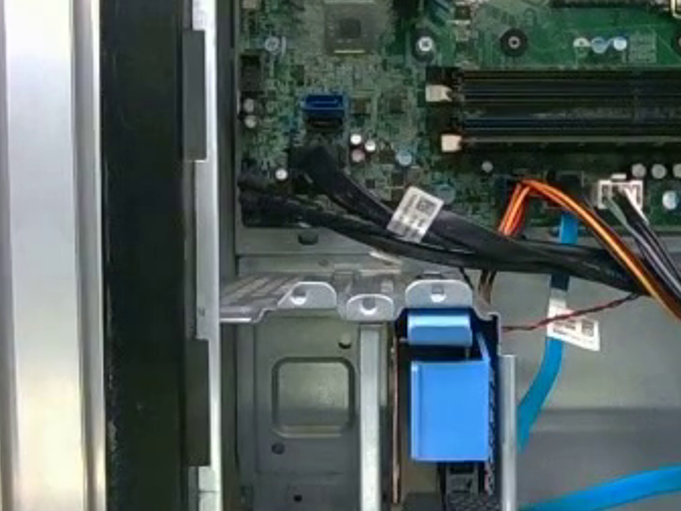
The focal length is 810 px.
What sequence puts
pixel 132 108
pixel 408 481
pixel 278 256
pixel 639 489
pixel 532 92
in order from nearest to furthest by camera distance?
pixel 132 108 < pixel 408 481 < pixel 639 489 < pixel 532 92 < pixel 278 256

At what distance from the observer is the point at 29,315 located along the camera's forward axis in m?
0.382

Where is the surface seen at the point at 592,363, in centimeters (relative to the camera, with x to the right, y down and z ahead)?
(11.7, 5.0, 36.7)

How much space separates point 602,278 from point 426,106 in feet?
0.346

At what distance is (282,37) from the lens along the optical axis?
34.7 centimetres

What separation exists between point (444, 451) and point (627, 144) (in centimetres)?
18.0

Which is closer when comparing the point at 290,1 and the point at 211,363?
the point at 211,363

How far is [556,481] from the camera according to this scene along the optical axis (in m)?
0.371

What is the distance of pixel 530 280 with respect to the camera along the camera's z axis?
30.8 cm

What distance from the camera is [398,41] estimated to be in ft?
1.134

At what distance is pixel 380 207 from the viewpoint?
288mm

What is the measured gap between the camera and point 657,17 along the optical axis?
338 millimetres

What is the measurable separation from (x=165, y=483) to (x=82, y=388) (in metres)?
0.198

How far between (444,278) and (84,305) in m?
0.219

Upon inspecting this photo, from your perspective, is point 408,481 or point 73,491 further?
point 73,491

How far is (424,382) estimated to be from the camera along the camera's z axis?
0.697 ft

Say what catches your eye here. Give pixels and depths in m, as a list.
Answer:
- drive cage [309,414]: 0.372 m
- disk [446,394]: 0.212 m

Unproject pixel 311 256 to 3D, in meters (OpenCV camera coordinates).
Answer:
(-0.013, 0.000, 0.363)
